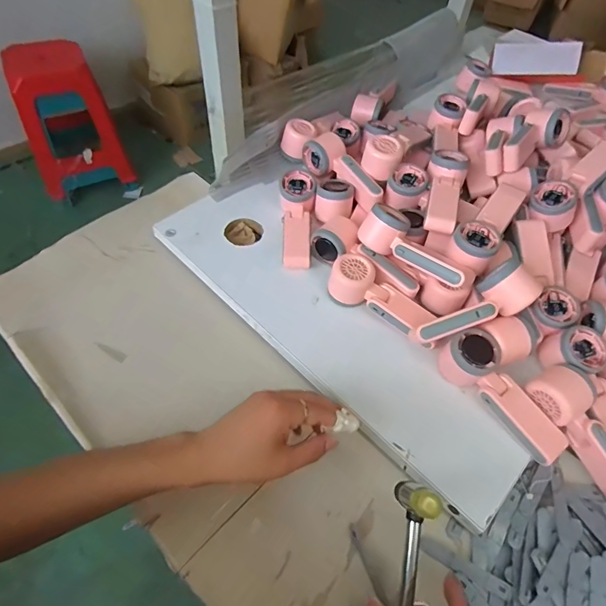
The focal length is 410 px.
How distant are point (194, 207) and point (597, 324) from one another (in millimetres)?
597

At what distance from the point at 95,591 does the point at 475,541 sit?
3.314 feet

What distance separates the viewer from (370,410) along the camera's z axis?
0.549m

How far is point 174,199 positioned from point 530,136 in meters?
0.589

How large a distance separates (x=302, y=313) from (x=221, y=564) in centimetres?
30.6

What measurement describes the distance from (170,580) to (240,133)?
108.6 centimetres

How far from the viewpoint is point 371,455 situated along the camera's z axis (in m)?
0.487

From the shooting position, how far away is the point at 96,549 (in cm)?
104.2

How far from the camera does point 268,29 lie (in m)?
1.845

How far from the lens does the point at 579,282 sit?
59.1 centimetres

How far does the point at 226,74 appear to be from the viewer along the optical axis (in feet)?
1.891

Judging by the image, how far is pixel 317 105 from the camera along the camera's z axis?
29.94 inches

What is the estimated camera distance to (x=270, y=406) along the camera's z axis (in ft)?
1.260

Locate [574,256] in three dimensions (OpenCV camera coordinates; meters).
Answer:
(0.398, -0.068, 0.609)

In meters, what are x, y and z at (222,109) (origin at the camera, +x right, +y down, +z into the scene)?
(-0.119, -0.289, 0.617)

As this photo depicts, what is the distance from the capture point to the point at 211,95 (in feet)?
1.973

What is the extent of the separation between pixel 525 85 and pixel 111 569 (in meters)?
1.517

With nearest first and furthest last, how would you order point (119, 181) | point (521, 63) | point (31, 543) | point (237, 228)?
point (31, 543) → point (237, 228) → point (521, 63) → point (119, 181)

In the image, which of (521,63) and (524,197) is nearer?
(524,197)

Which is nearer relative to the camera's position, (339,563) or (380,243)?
(339,563)

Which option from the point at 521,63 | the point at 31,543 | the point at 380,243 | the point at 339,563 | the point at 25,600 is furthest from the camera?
the point at 25,600

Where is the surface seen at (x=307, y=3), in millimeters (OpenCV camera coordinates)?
(19, -1289, 1788)

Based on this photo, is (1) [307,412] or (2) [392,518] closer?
(1) [307,412]
